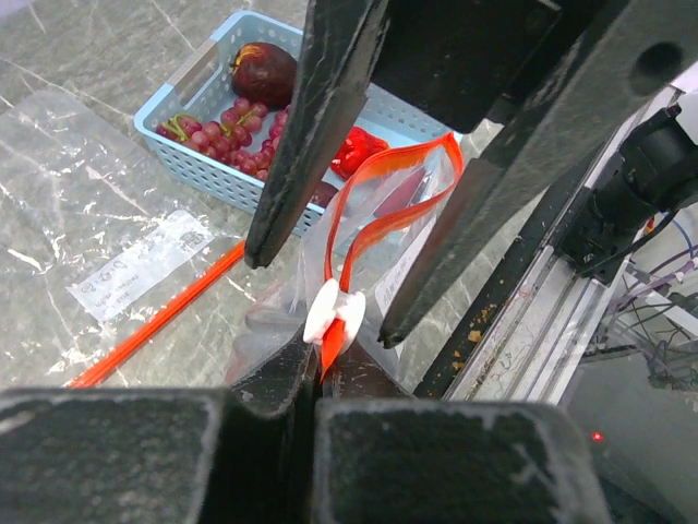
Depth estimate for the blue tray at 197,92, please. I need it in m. 0.469 m
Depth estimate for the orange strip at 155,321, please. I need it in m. 0.404 m
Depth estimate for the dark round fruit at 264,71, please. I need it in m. 0.474 m
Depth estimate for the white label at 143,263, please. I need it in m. 0.434 m
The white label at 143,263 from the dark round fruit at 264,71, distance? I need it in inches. 9.7 in
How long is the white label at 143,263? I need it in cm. 14.0 cm
